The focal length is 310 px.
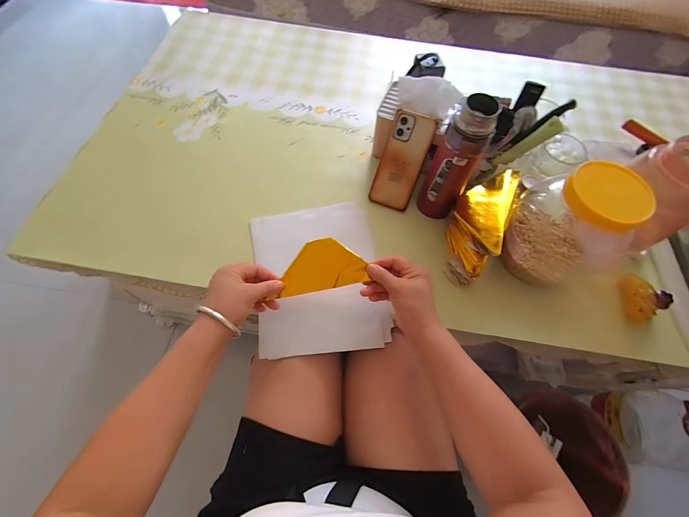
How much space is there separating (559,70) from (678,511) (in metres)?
1.22

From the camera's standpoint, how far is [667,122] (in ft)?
2.36

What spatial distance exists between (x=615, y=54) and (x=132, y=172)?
1570mm

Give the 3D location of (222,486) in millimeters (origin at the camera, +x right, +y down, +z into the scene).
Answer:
(-175, 326, 447)

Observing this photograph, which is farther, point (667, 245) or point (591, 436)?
point (591, 436)

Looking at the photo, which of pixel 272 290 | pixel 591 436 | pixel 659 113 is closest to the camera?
pixel 272 290

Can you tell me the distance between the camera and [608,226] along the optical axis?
35.0cm

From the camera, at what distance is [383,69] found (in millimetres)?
765

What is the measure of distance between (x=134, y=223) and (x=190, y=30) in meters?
0.59

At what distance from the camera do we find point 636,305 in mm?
484

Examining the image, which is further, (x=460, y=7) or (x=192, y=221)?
(x=460, y=7)

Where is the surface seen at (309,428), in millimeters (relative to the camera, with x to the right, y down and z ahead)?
(-50, 245, 449)

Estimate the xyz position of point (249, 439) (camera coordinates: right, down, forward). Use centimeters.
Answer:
(-13.4, 25.6, 44.0)

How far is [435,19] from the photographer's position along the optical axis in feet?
3.71

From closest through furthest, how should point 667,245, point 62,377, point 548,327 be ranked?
point 548,327, point 667,245, point 62,377

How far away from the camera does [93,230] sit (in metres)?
0.54

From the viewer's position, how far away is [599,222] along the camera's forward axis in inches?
14.07

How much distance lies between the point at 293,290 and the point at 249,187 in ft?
0.95

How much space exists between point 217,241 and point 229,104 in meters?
0.32

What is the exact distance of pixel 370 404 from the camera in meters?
0.45

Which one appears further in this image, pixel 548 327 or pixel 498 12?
pixel 498 12

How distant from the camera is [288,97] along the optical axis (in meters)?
0.72

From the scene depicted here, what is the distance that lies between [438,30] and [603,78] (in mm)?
629
